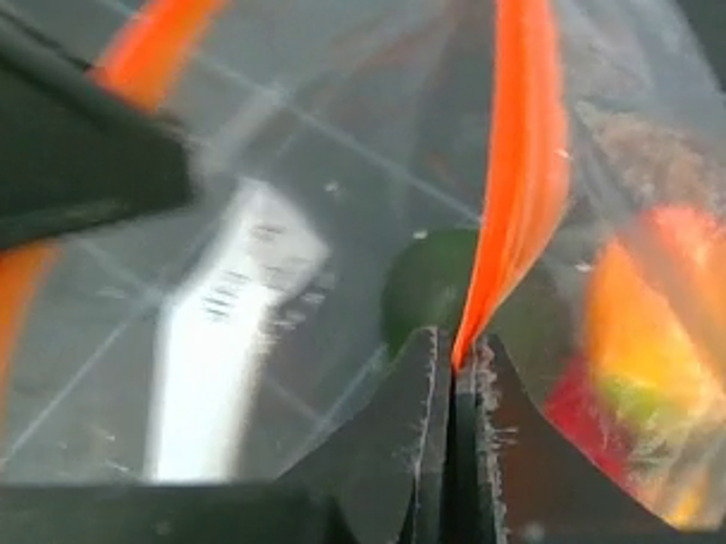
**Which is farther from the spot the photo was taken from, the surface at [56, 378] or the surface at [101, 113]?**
Of the surface at [56, 378] and the surface at [101, 113], the one with the larger depth is the surface at [56, 378].

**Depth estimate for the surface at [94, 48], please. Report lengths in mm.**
From where the picture was taken, the surface at [94, 48] is about 500 mm away.

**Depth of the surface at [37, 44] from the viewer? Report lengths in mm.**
The camera sees the surface at [37, 44] at a depth of 148 mm.

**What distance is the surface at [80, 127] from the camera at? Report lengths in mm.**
In camera coordinates, the surface at [80, 127] has a depth of 153 mm.

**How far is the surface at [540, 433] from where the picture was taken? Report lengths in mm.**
The surface at [540, 433] lies at roughly 98 mm from the camera.

